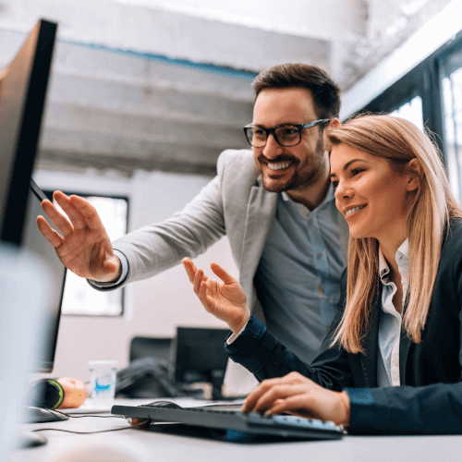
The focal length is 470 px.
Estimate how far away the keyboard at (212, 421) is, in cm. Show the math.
Edges: (110, 411), (342, 431)
Actual size ≈ 29.4 cm
Apparent size = √((342 − 110)² + (431 − 411)²) = 233 px
Depth = focal length × actual size ÷ apparent size = 470 × 29.4 ÷ 233 = 59.3 cm
